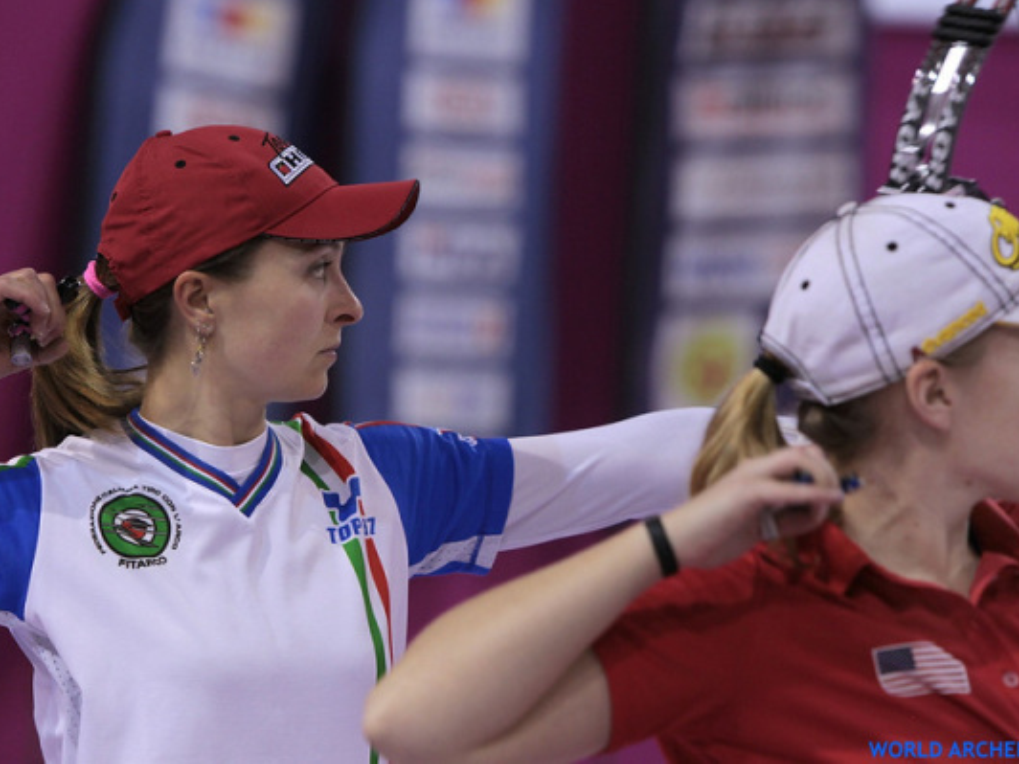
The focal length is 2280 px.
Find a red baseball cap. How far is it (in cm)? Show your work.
Location: (230, 205)
Edges: (104, 221), (414, 182)
Span in pixels = sqrt((414 - 104)^2 + (221 - 182)^2) = 312 px
Actual span ≈ 26.0 cm
Distance from the camera = focal length * actual span / span in pixels = 2280 * 26.0 / 312 = 190.0 cm
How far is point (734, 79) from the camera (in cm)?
251.6
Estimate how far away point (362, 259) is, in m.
2.541
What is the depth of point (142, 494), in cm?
187.0
